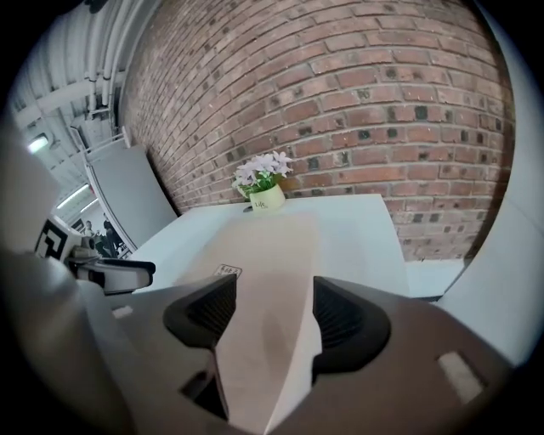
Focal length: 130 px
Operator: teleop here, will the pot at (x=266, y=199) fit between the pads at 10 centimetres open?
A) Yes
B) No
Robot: A
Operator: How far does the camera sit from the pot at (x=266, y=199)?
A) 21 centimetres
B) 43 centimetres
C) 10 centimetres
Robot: B
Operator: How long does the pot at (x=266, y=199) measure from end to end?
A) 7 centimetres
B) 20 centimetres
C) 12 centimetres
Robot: C
